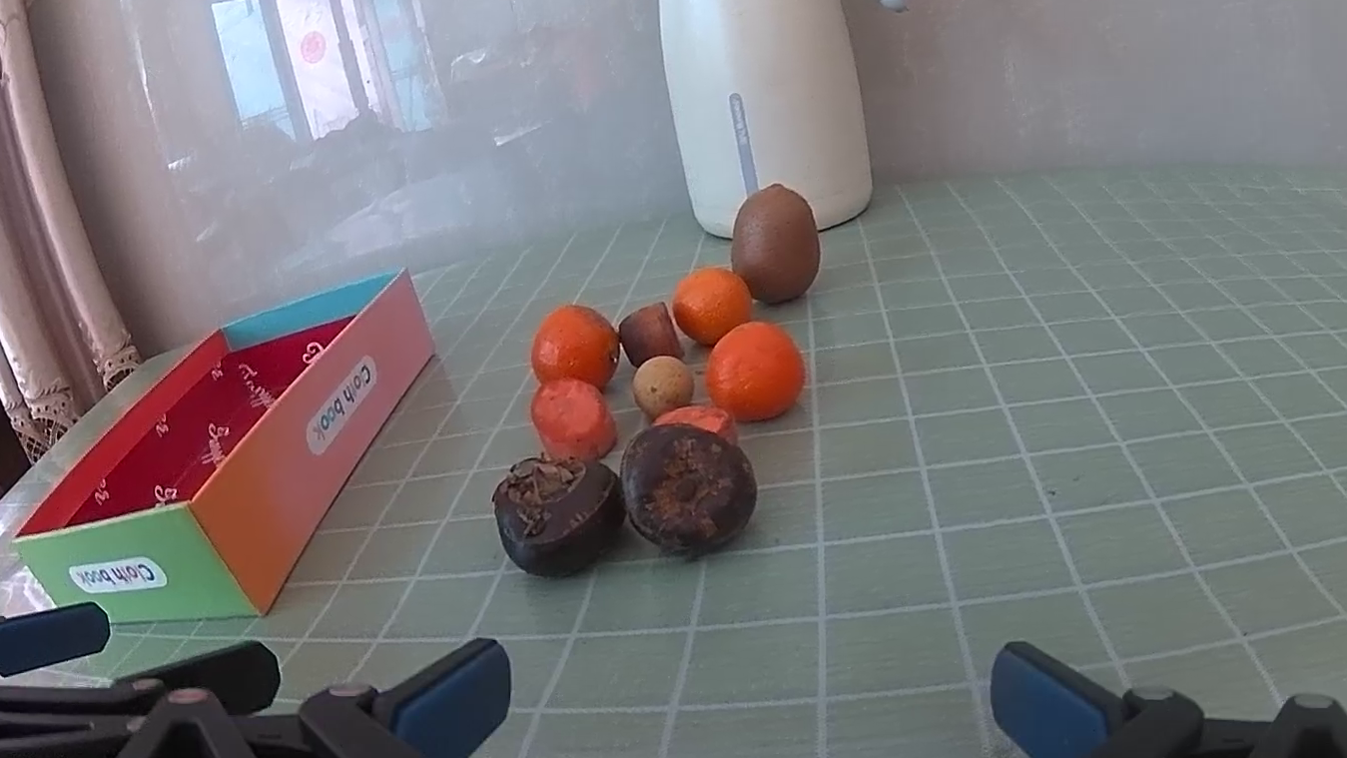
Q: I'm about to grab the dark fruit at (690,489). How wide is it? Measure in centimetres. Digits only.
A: 4.2
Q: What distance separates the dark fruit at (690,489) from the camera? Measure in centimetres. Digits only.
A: 22.7
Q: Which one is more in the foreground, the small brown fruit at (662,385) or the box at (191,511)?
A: box
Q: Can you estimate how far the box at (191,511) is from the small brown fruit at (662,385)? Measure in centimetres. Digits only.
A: 19.3
